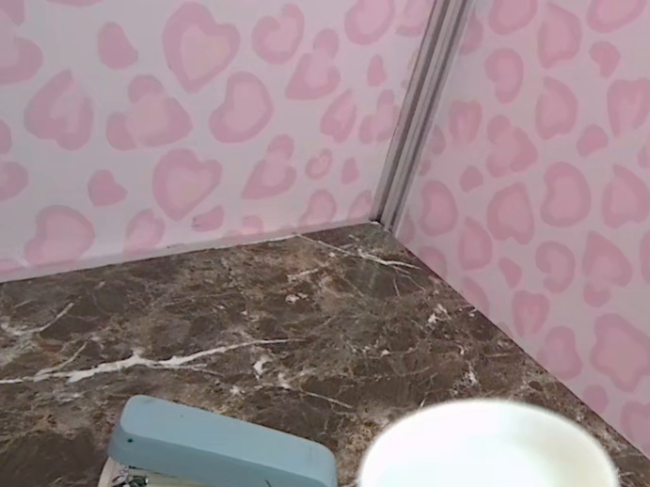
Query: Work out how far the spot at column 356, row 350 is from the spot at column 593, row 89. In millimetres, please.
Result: 373
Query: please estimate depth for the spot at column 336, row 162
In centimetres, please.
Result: 81.5
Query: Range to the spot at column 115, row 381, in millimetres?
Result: 534
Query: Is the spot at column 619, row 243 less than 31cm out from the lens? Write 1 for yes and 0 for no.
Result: 0
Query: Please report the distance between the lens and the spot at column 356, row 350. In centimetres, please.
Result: 63.2
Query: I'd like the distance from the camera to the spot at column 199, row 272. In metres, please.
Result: 0.677
